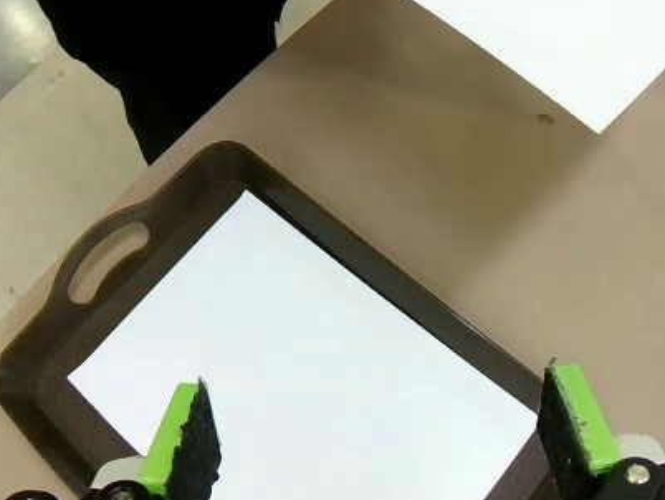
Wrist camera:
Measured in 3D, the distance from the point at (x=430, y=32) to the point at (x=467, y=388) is 33.4 centimeters.
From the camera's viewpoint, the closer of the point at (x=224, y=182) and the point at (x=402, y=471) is the point at (x=402, y=471).
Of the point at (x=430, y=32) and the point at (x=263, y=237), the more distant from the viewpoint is the point at (x=430, y=32).
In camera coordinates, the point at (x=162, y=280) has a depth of 46.5 centimeters.
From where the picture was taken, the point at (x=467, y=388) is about 44.0 centimeters away.
